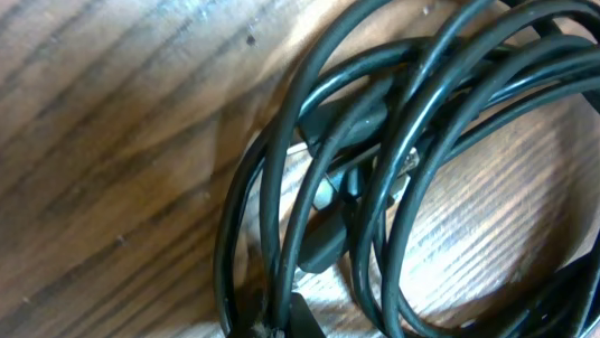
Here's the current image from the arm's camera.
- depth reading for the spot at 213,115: 0.081 m
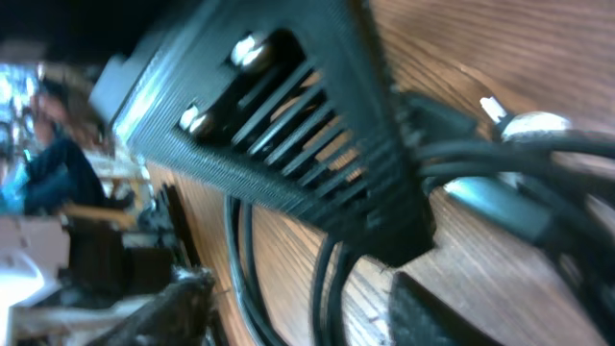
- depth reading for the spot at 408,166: 0.069 m
